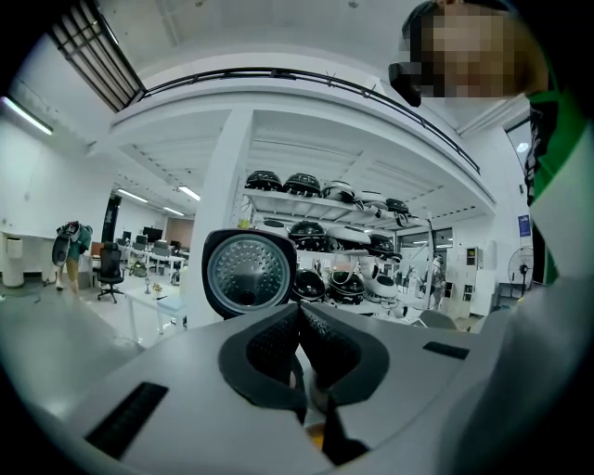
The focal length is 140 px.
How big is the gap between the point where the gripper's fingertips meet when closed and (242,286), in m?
0.33

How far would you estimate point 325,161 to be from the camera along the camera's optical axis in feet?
6.96

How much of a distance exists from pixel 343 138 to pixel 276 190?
1.03 meters

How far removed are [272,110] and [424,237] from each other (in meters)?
6.13

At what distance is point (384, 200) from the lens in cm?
115.4

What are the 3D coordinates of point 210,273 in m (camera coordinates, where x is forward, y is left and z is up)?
(0.353, 0.242, -0.100)

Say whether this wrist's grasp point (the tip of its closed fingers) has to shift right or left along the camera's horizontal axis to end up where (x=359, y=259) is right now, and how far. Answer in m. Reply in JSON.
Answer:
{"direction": "right", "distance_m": 0.502}

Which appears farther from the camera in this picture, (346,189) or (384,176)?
(384,176)

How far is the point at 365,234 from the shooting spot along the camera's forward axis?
1.09 meters

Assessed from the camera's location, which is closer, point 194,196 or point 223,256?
point 223,256

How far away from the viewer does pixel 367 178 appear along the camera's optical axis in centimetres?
238.3

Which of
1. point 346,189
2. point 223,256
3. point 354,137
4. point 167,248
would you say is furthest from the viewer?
point 167,248

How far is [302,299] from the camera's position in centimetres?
107.5

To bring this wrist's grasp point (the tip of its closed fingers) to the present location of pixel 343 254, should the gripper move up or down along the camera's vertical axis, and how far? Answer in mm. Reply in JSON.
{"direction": "down", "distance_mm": 79}

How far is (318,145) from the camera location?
175.2 centimetres

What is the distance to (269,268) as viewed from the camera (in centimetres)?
39.1

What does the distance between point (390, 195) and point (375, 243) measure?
2442 mm

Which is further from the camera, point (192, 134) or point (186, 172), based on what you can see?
point (186, 172)

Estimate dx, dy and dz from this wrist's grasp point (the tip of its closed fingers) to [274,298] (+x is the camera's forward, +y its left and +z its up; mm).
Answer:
(283, 73, -126)

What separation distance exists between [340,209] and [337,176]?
1622 mm

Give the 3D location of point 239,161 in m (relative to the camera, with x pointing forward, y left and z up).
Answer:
(0.994, 0.449, 0.606)

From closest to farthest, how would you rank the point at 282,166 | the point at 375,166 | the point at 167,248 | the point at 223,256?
the point at 223,256
the point at 375,166
the point at 282,166
the point at 167,248

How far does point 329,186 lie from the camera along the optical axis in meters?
1.20

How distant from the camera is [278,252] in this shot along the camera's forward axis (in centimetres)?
38.5

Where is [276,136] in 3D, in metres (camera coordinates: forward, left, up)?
(1.658, 0.276, 1.376)

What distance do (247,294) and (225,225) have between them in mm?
693

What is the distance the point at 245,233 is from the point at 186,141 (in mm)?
2520
